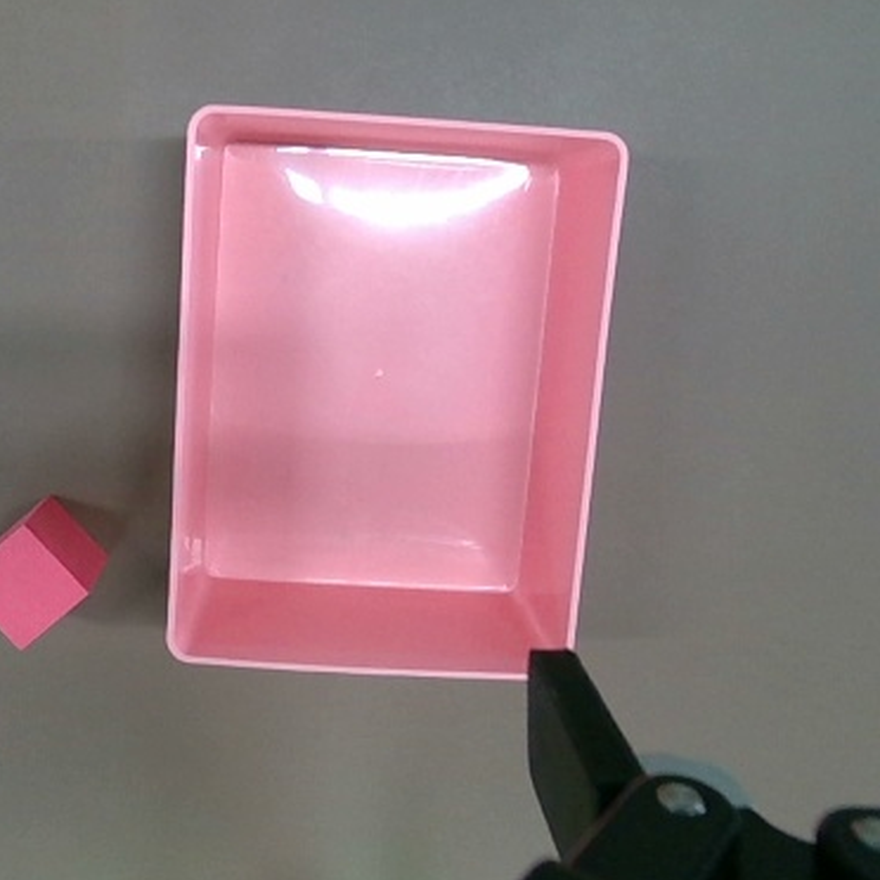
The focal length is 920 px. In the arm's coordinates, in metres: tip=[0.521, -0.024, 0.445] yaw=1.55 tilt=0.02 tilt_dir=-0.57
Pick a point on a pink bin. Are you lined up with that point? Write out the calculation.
Pink bin: at (590, 393)
Spot straight below the gripper: (304, 335)
Gap right in the picture ~ 0.166 m
Gap up in the picture ~ -0.026 m
Picture right, in the arm's axes = (cos(yaw), sin(yaw)) = (cos(1.55), sin(1.55)) = (0.021, 1.000)
Picture up, in the arm's axes = (-sin(yaw), cos(yaw)) = (-1.000, 0.021)
Move = gap right * picture right + gap up * picture up = 0.166 * (0.021, 1.000) + (-0.026) * (-1.000, 0.021) = (0.029, 0.165) m
Goal = tip + move = (0.521, -0.024) + (0.029, 0.165) = (0.550, 0.141) m
Length of the move = sqrt(0.029**2 + 0.165**2) = 0.168 m
Lined up (within 0.02 m)? 0.168 >= 0.02, so no
